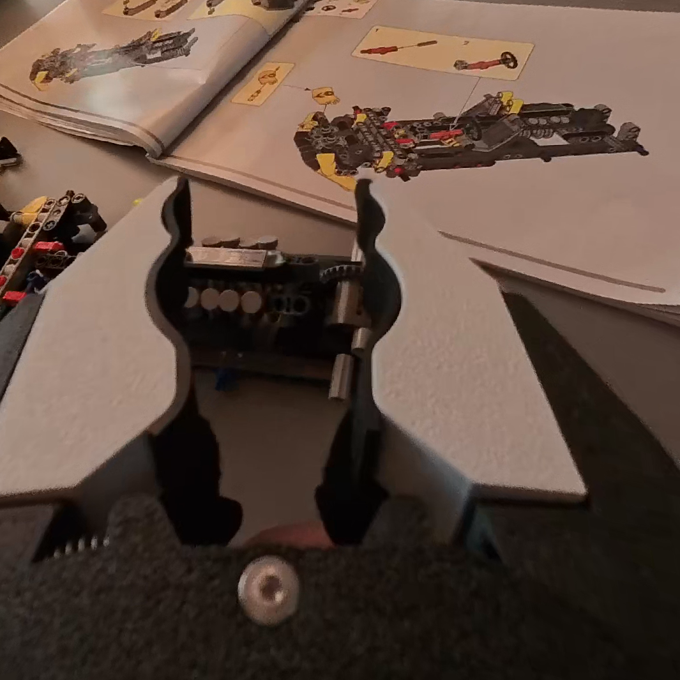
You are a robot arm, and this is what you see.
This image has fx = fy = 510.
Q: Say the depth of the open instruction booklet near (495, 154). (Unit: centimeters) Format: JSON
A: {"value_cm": 24.4}
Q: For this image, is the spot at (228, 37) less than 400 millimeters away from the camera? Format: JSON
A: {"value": true}
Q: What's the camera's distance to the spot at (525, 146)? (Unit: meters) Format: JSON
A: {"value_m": 0.243}
